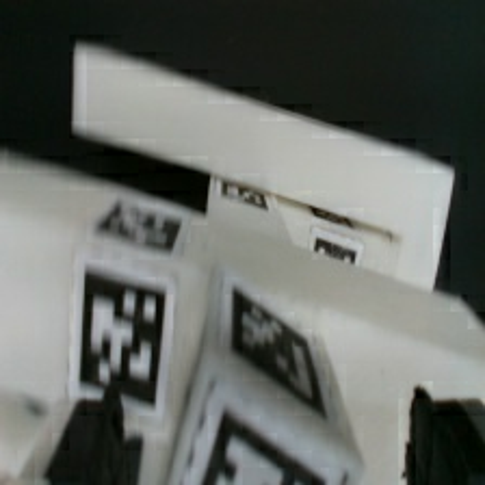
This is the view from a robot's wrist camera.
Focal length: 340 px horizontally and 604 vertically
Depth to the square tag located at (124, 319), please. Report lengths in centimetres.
The depth is 8.7 centimetres.
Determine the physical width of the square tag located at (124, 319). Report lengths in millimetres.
24 millimetres
